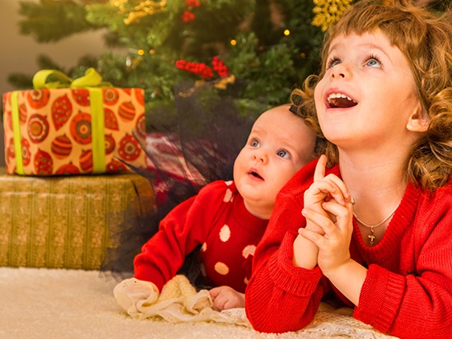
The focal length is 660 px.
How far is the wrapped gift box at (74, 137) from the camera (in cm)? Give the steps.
Endpoints: (3, 124), (143, 119)
Real span ≈ 33.1 cm
Apparent span = √((143 − 3)² + (124 − 119)²) = 140 px
Depth = focal length × real span / apparent span = 660 × 33.1 / 140 = 156.0 cm
